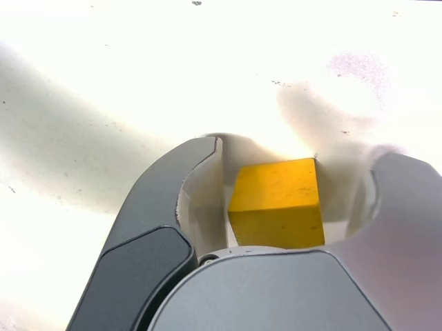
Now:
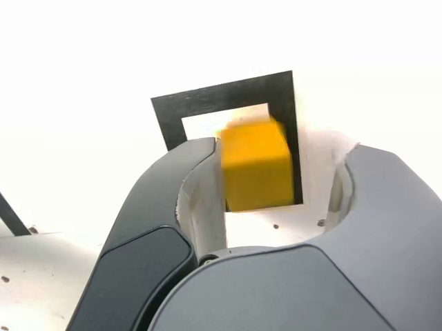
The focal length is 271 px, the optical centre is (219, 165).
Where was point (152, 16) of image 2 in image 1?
out of view
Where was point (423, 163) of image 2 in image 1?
out of view
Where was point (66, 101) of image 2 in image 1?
out of view
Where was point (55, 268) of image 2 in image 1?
[16, 87]
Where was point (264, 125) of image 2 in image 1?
moved
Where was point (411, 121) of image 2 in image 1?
out of view
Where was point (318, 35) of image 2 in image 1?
out of view
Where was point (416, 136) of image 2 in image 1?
out of view
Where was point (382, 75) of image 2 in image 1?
out of view
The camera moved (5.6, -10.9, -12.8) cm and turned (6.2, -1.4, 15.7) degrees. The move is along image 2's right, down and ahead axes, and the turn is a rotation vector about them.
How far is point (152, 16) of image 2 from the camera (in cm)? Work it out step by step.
In image 1: out of view, so can't triangulate
Depth ~ 16.4 cm
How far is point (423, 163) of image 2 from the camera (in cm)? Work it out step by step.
In image 1: out of view, so can't triangulate
Depth ~ 19.3 cm
